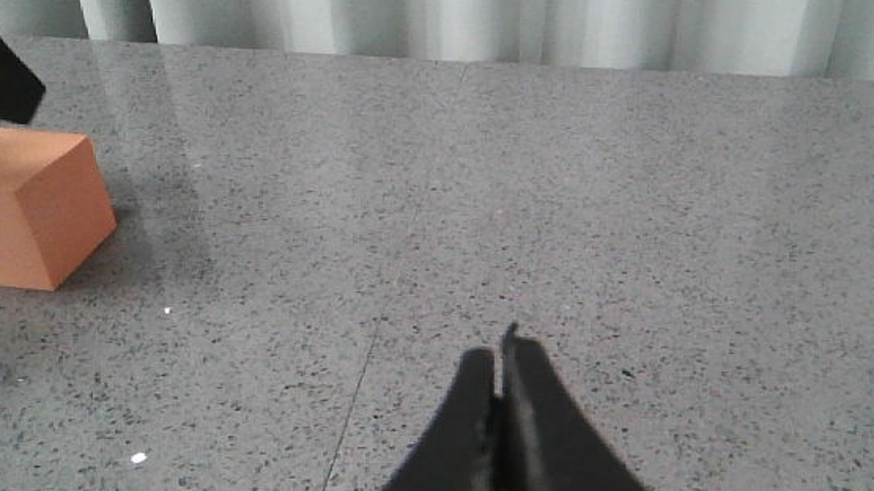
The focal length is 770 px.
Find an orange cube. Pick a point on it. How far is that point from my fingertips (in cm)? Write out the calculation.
Where the fingertips would meet: pixel (509, 402), depth ~ 11.7 cm
Orange cube: pixel (43, 210), depth ~ 39.4 cm
Forward = object depth - fingertip depth = 39.4 - 11.7 = 27.7 cm
Right of the fingertips ~ -22.7 cm
Down from the fingertips ~ -2.2 cm
Distance = sqrt(forward**2 + right**2 + down**2) = sqrt(27.7**2 + (-22.7)**2 + (-2.2)**2) = 35.9 cm
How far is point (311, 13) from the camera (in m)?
0.665
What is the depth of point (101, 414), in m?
0.338
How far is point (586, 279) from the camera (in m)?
0.420
